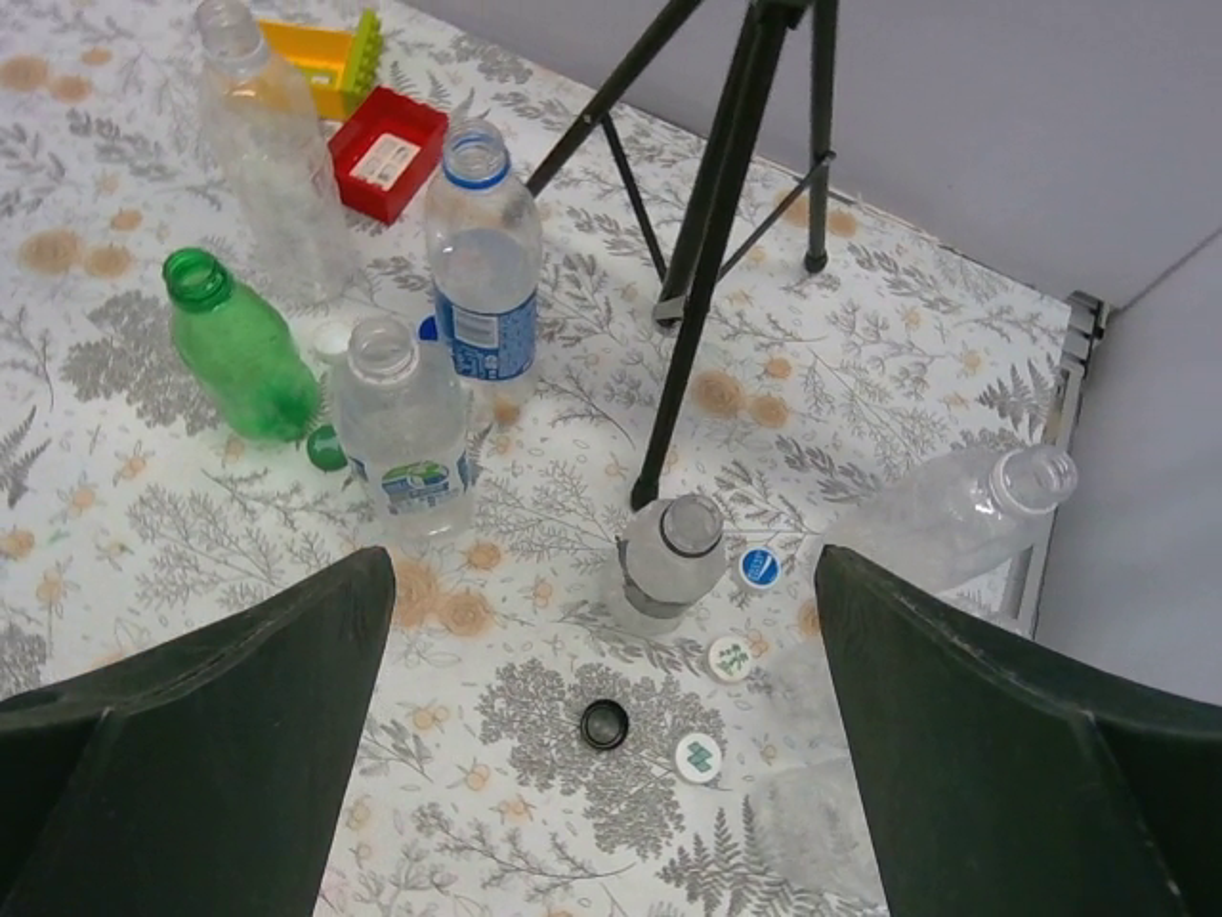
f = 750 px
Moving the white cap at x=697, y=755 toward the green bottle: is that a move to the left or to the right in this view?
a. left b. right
a
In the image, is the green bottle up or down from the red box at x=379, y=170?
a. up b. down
b
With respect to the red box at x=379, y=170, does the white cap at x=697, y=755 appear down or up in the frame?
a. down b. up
a
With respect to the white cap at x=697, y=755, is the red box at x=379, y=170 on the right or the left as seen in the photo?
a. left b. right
a
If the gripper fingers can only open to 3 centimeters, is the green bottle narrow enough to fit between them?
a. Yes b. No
b
